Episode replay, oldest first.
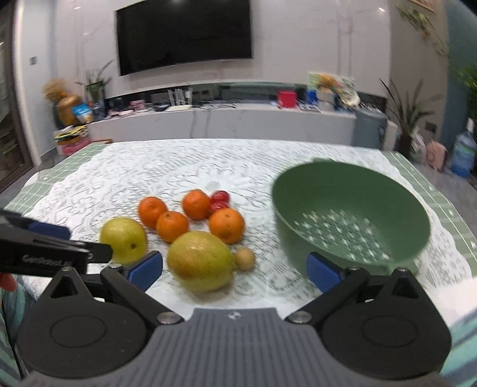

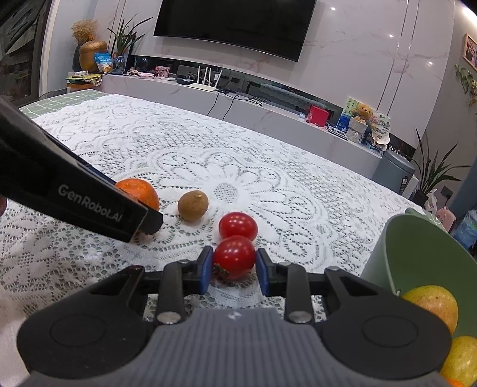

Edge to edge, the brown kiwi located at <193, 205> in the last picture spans 30 millimetres.
